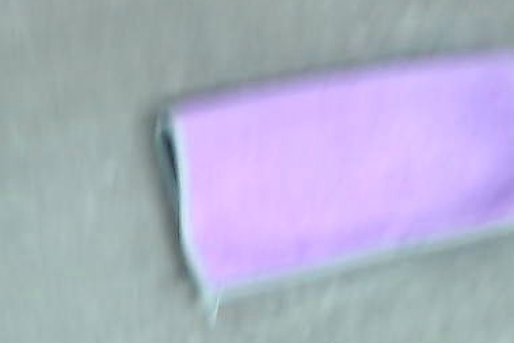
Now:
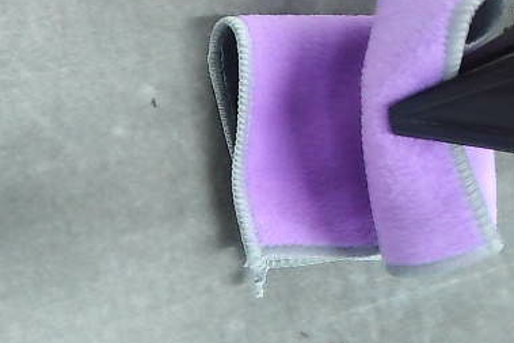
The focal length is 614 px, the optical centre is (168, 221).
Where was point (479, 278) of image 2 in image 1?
[396, 276]
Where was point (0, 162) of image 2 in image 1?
[0, 237]
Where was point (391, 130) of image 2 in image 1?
moved
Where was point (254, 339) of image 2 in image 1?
out of view
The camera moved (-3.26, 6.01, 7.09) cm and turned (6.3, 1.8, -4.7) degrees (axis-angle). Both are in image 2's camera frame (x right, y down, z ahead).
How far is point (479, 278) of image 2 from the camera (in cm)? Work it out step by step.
In image 1: (396, 276)
Lens distortion: small
Without the rotation = (396, 276) rotated by (-6.3, -1.8, 4.7) degrees = (370, 362)
Disparity in x = 370 - 479 = -109 px
Pixels from centre = 370 - 168 = 202 px
Depth = (focal length * move right - pixels from centre * move ahead) / disparity = (614 * (-3.26) - 202 * 7.09) / (-109) = (-2001.64 - 1432.18) / (-109) = -3433.82 / (-109) = 31.5 cm
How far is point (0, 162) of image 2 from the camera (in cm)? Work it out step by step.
In image 1: (0, 237)
Lens distortion: small
Without the rotation = (0, 237) rotated by (-6.3, -1.8, 4.7) degrees = (-26, 290)
Disparity in y = 290 - 162 = 128 px
Pixels from centre = 290 - 221 = 69 px
Depth = (focal length * move down - pixels from centre * move ahead) / disparity = (614 * 6.01 - 69 * 7.09) / 128 = (3690.14 - 489.21) / 128 = 3200.93 / 128 = 25.0 cm
